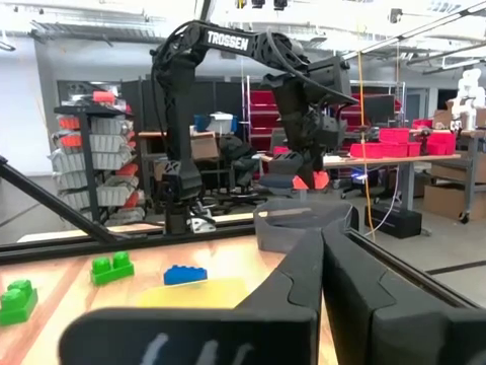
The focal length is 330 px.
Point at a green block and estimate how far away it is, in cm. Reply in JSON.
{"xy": [106, 273], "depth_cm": 54.4}
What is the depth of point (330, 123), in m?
0.56
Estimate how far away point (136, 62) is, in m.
4.83
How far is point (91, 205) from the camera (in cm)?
238.9
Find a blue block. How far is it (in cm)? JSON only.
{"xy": [180, 274], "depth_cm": 53.0}
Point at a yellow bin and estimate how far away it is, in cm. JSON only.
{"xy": [215, 293], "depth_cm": 41.4}
